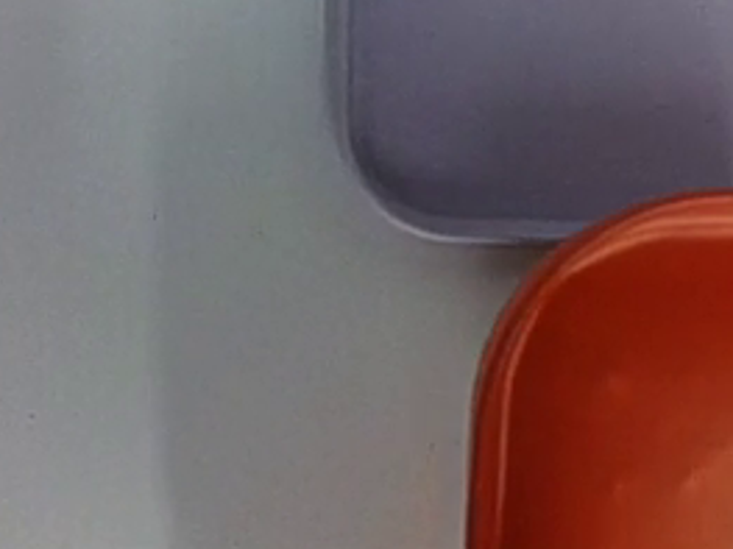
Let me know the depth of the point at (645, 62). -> Approximately 31.9 cm.
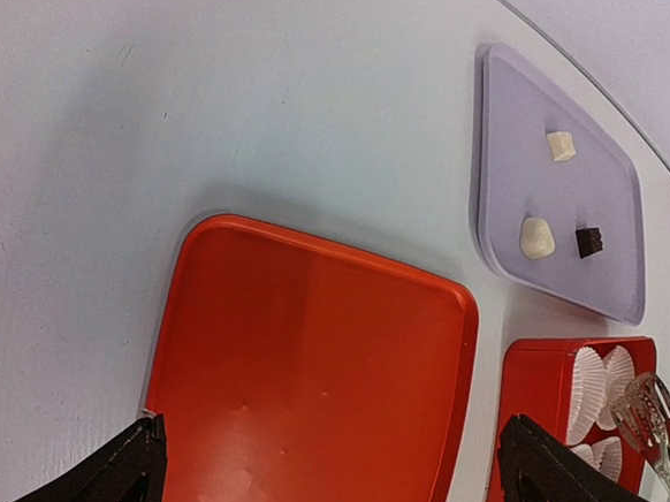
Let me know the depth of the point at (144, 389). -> Approximately 16.3 cm.
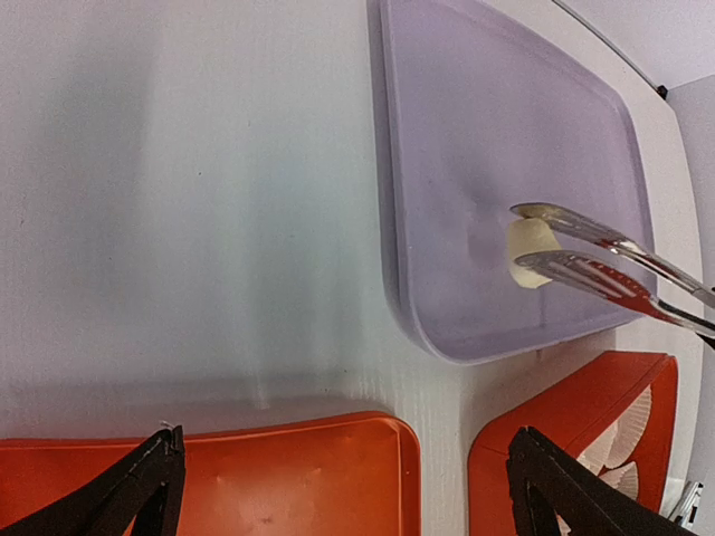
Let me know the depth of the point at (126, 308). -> Approximately 11.7 cm.
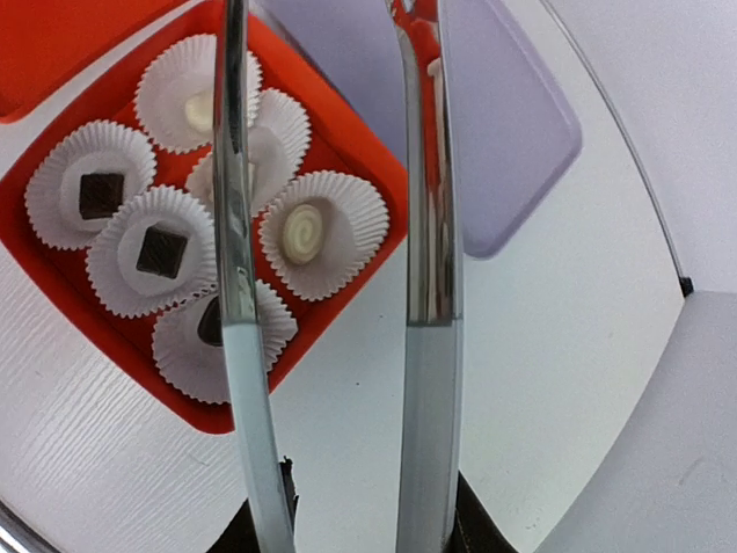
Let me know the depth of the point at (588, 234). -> Approximately 37.7 cm.
